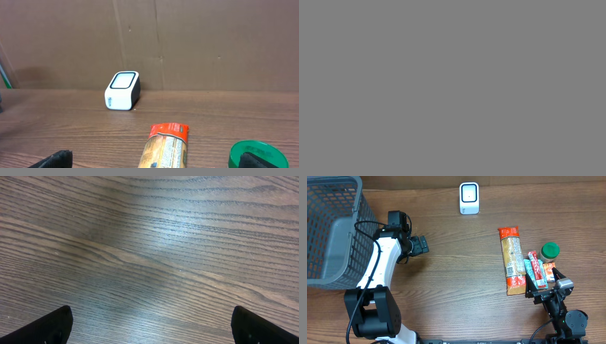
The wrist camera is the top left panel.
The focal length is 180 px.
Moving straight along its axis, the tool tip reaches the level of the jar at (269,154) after 10 cm.
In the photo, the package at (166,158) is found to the right of the gripper.
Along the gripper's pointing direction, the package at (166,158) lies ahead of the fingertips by 15 cm.
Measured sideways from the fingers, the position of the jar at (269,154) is 14 cm right.
